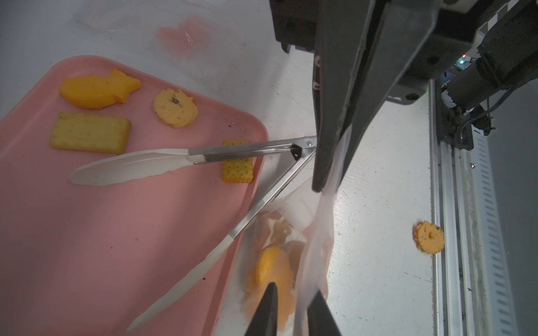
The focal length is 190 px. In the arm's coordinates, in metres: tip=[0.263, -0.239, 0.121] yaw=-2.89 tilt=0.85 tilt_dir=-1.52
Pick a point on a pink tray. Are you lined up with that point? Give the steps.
Pink tray: at (116, 247)
Going straight down, the gripper lands at: (285, 287)
Error right in the picture ≈ -0.131 m
Error up in the picture ≈ 0.020 m
Picture right, in the arm's axes = (cos(yaw), sin(yaw)) = (cos(-2.89), sin(-2.89)) = (-0.969, -0.249)
Picture up, in the arm's axes = (-sin(yaw), cos(yaw)) = (0.249, -0.969)
Move = error right × picture right + error up × picture up = -0.131 × (-0.969, -0.249) + 0.020 × (0.249, -0.969) = (0.132, 0.013) m
New position = tip + move = (0.263, -0.239) + (0.132, 0.013) = (0.395, -0.226) m
Length of the move = √(0.132² + 0.013²) = 0.133 m
Lined up (within 0.02 m)? 0.133 ≥ 0.02, so no
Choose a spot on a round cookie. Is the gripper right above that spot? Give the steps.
Round cookie: at (174, 109)
Going straight down, the gripper lands at: (285, 287)
Error right in the picture ≈ -0.105 m
Error up in the picture ≈ 0.157 m
Picture right, in the arm's axes = (cos(yaw), sin(yaw)) = (cos(-2.89), sin(-2.89)) = (-0.969, -0.249)
Picture up, in the arm's axes = (-sin(yaw), cos(yaw)) = (0.249, -0.969)
Move = error right × picture right + error up × picture up = -0.105 × (-0.969, -0.249) + 0.157 × (0.249, -0.969) = (0.141, -0.126) m
New position = tip + move = (0.263, -0.239) + (0.141, -0.126) = (0.404, -0.365) m
Length of the move = √(0.141² + (-0.126)²) = 0.189 m
Lined up (within 0.02 m)? 0.189 ≥ 0.02, so no
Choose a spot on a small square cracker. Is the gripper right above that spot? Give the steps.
Small square cracker: at (237, 173)
Going straight down, the gripper lands at: (285, 287)
Error right in the picture ≈ -0.032 m
Error up in the picture ≈ 0.094 m
Picture right, in the arm's axes = (cos(yaw), sin(yaw)) = (cos(-2.89), sin(-2.89)) = (-0.969, -0.249)
Picture up, in the arm's axes = (-sin(yaw), cos(yaw)) = (0.249, -0.969)
Move = error right × picture right + error up × picture up = -0.032 × (-0.969, -0.249) + 0.094 × (0.249, -0.969) = (0.054, -0.083) m
New position = tip + move = (0.263, -0.239) + (0.054, -0.083) = (0.317, -0.322) m
Length of the move = √(0.054² + (-0.083)²) = 0.099 m
Lined up (within 0.02 m)? 0.099 ≥ 0.02, so no
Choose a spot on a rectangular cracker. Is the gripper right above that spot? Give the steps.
Rectangular cracker: at (90, 132)
Going straight down, the gripper lands at: (285, 287)
Error right in the picture ≈ -0.174 m
Error up in the picture ≈ 0.119 m
Picture right, in the arm's axes = (cos(yaw), sin(yaw)) = (cos(-2.89), sin(-2.89)) = (-0.969, -0.249)
Picture up, in the arm's axes = (-sin(yaw), cos(yaw)) = (0.249, -0.969)
Move = error right × picture right + error up × picture up = -0.174 × (-0.969, -0.249) + 0.119 × (0.249, -0.969) = (0.198, -0.072) m
New position = tip + move = (0.263, -0.239) + (0.198, -0.072) = (0.461, -0.311) m
Length of the move = √(0.198² + (-0.072)²) = 0.211 m
Lined up (within 0.02 m)? 0.211 ≥ 0.02, so no
